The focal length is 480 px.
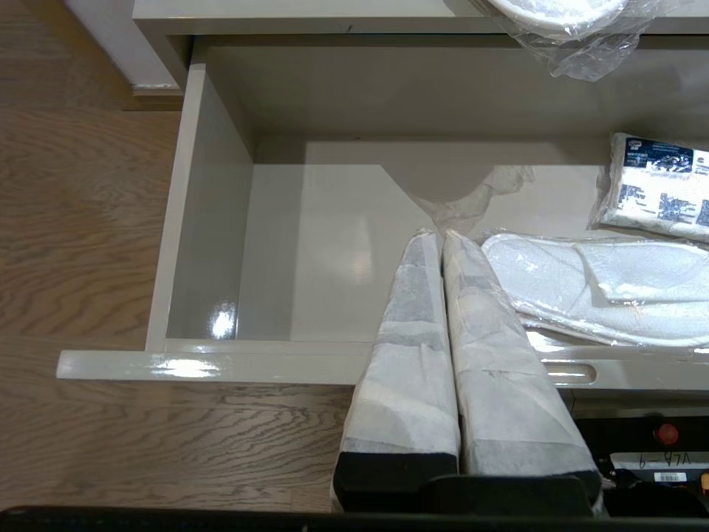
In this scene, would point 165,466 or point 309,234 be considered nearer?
point 309,234

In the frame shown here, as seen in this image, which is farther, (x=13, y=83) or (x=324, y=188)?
(x=13, y=83)

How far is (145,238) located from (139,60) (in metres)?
0.37

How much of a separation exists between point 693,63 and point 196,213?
46.7 cm

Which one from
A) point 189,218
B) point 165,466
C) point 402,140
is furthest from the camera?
point 165,466

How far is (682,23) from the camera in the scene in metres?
0.36

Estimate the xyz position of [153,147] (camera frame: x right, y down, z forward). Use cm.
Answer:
(-45.7, -27.2, 114.3)

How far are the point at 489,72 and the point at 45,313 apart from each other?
3.428 ft

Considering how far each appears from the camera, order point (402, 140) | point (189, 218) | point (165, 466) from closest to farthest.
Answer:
point (189, 218), point (402, 140), point (165, 466)

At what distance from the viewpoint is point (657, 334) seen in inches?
17.41

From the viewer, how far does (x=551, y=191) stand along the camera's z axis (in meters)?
0.54

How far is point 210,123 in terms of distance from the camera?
462mm

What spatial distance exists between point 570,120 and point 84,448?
1.03m

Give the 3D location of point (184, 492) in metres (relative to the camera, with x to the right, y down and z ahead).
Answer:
(-0.313, 0.420, 0.905)

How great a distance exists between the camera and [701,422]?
57.0 centimetres

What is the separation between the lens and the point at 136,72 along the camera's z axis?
108.8 centimetres

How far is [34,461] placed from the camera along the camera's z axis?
3.224 feet

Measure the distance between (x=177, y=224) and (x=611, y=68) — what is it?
359 mm

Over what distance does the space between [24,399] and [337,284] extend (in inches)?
33.80

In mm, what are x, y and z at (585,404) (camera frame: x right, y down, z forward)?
(303, 182, 599)

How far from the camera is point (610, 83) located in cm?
44.4

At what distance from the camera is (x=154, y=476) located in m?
0.93

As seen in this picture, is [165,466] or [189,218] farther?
[165,466]
